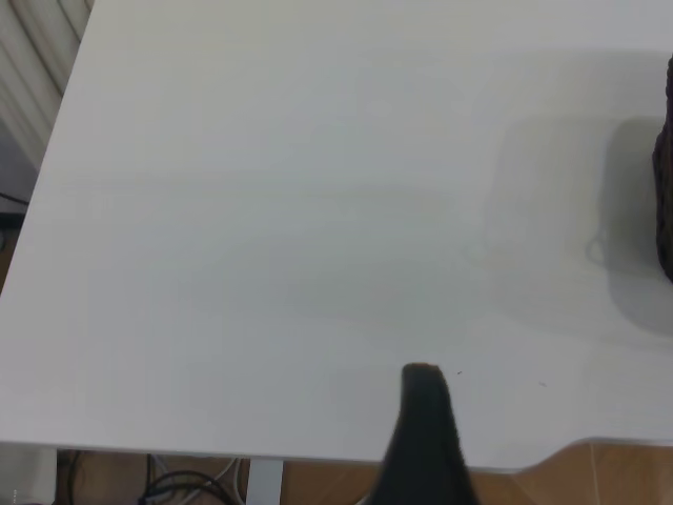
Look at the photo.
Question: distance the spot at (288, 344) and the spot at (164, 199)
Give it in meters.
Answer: 0.174 metres.

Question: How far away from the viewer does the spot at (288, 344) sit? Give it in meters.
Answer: 0.497 metres.

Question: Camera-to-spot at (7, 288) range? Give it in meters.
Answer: 0.524 metres.

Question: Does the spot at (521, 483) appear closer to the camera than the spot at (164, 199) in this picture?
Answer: No.

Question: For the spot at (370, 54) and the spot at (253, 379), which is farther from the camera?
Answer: The spot at (370, 54).

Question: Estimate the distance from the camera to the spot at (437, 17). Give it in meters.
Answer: 0.643 metres.

